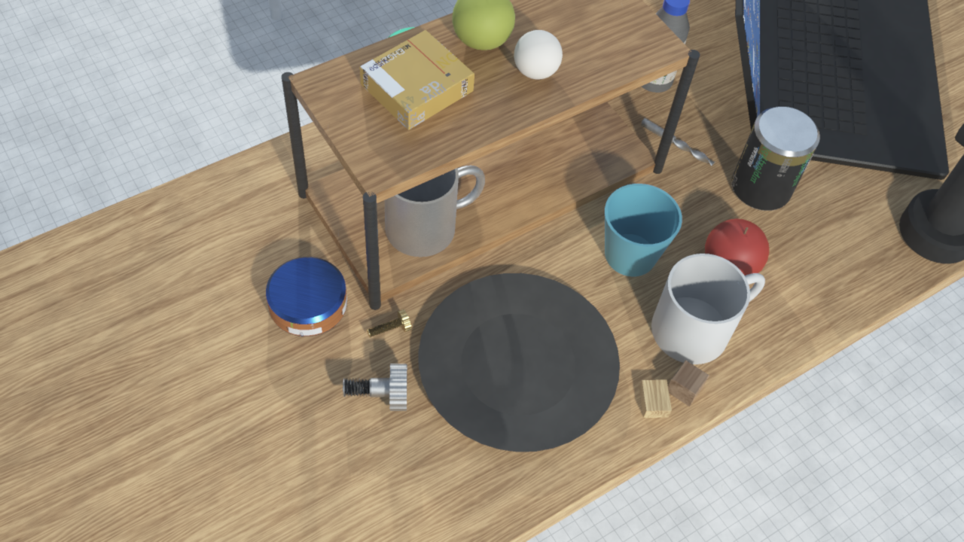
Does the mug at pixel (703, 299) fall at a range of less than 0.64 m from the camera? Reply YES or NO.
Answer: NO
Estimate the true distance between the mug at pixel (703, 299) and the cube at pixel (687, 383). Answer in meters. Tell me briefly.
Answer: Close to 0.124 m.
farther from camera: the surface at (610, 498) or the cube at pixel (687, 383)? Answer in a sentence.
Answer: It would be the surface at (610, 498).
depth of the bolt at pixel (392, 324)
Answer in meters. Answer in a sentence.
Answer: That's 1.120 m.
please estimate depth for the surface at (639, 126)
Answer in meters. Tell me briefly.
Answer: About 1.314 m from the camera.
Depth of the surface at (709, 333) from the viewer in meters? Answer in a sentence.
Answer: Its depth is about 1.076 m.
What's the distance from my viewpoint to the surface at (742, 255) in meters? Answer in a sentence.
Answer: Its depth is about 1.146 m.
